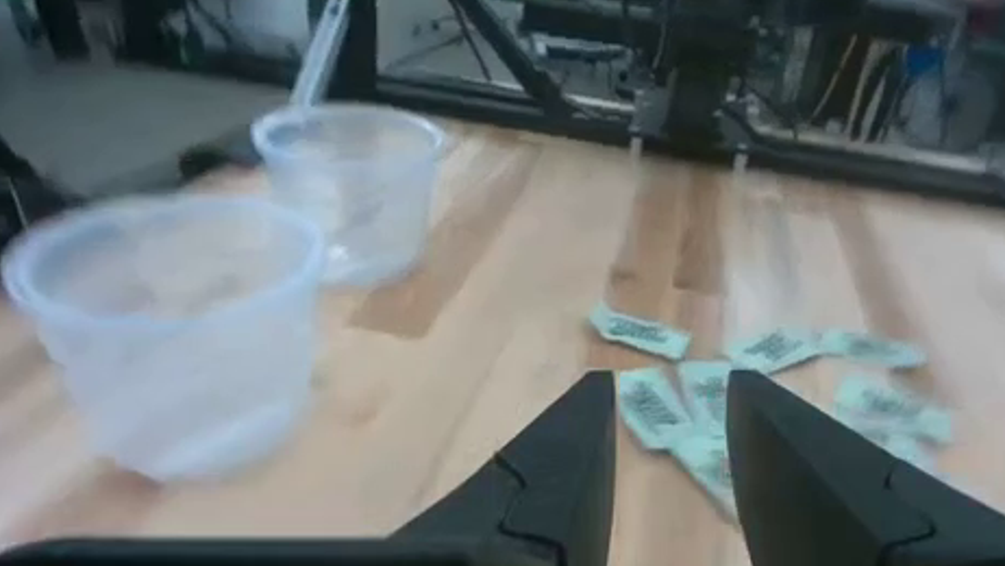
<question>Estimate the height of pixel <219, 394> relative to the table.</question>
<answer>0.048m</answer>
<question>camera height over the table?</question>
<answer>0.228m</answer>
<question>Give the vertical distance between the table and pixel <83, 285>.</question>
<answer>0.069m</answer>
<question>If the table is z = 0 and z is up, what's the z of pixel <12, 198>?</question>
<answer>0.042m</answer>
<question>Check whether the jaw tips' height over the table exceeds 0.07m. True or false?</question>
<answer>true</answer>
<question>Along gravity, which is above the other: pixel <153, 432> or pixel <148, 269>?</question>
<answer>pixel <148, 269></answer>
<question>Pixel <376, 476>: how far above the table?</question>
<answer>0.000m</answer>
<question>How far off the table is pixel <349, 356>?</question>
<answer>0.000m</answer>
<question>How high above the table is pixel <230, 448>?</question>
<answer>0.016m</answer>
